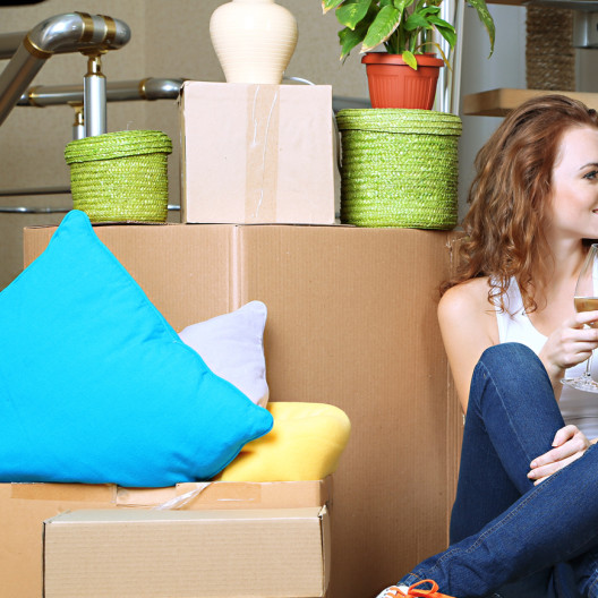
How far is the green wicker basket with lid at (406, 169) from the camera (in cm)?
506.2
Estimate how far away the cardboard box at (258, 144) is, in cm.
499.4
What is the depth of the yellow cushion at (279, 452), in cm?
470.3
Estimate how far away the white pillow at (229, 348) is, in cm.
484.8
